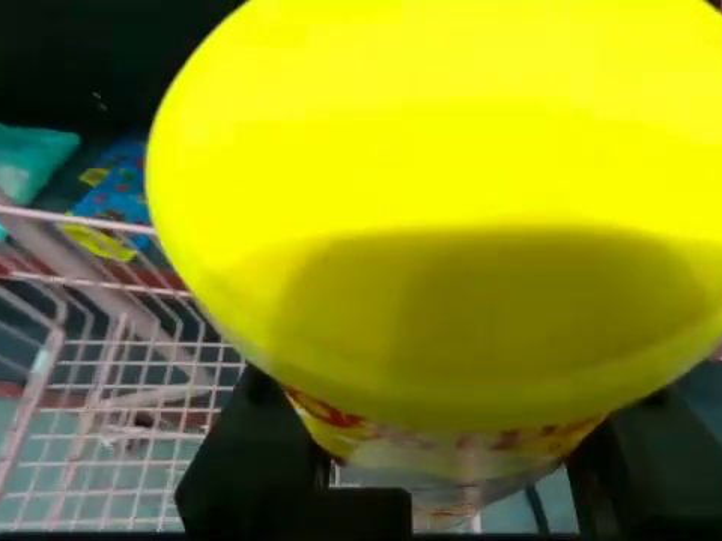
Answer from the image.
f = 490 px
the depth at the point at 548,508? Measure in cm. Depth: 95.0 centimeters.
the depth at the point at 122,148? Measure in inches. About 30.9 inches from the camera.
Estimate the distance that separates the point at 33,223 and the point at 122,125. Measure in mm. Estimated: 437 millimeters.
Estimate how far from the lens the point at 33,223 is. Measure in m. Roughly 0.436 meters from the viewpoint.
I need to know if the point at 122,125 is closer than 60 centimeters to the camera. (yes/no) No
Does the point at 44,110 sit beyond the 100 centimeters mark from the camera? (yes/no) No
